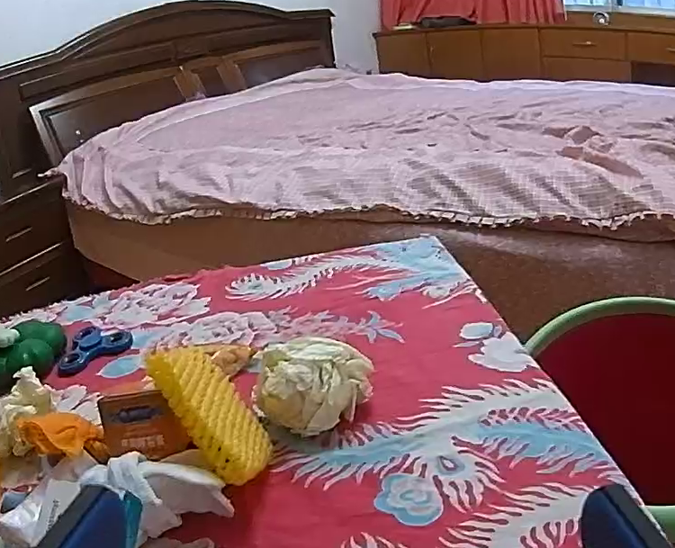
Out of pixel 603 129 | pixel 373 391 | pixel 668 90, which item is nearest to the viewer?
pixel 373 391

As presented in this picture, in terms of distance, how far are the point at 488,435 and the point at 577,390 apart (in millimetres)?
200

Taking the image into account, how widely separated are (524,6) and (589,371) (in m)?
3.220

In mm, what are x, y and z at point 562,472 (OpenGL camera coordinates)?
(117, -101, -256)

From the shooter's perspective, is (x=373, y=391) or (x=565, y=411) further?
(x=373, y=391)

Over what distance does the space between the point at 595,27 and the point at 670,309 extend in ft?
9.453

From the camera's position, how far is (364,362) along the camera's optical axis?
0.333 meters

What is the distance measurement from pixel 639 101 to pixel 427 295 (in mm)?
1598

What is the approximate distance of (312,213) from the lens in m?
1.072

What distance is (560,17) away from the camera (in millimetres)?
2959

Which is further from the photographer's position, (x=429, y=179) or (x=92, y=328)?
(x=429, y=179)

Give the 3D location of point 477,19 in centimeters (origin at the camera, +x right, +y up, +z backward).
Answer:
(86.6, 163.5, -317.0)

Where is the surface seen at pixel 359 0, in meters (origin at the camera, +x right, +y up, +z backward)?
(0.134, 1.819, -3.342)

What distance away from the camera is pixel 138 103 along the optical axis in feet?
7.208

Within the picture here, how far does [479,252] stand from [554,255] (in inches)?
4.96

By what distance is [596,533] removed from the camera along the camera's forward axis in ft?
0.304

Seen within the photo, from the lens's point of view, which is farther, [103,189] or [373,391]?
[103,189]

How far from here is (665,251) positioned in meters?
0.707

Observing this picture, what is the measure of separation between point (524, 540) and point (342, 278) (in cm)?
33.2

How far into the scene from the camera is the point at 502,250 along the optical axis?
33.01 inches

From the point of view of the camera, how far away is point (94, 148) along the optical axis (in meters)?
1.841

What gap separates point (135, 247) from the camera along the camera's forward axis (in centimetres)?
154.5

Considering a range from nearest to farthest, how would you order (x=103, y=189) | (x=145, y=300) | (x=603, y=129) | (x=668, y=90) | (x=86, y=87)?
(x=145, y=300)
(x=603, y=129)
(x=103, y=189)
(x=668, y=90)
(x=86, y=87)
